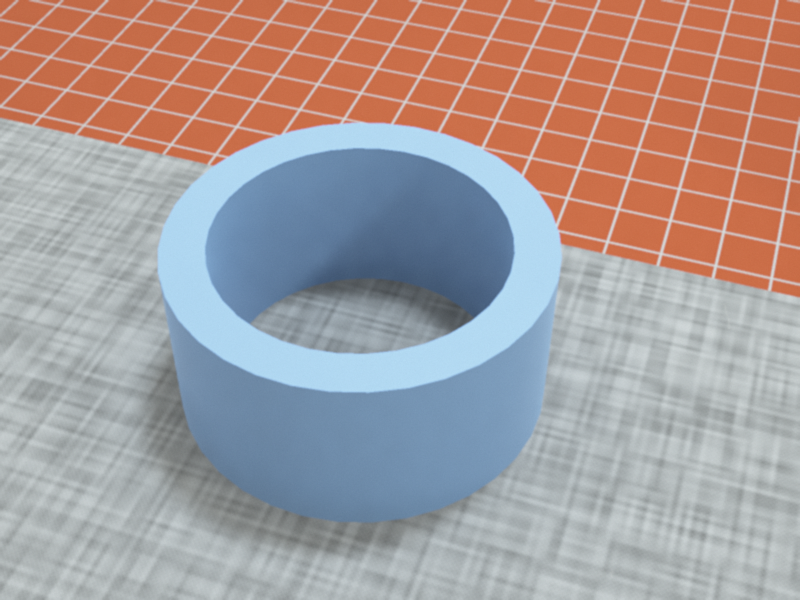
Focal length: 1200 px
### camera to the spot at pixel (424, 409) distance pls
around 26.8 centimeters

### How far back from the lens is the spot at pixel (165, 555)?
around 28.6 centimeters

### How much more distant from the viewpoint is the spot at pixel (142, 26) than the spot at pixel (422, 408)?
around 132.1 centimeters

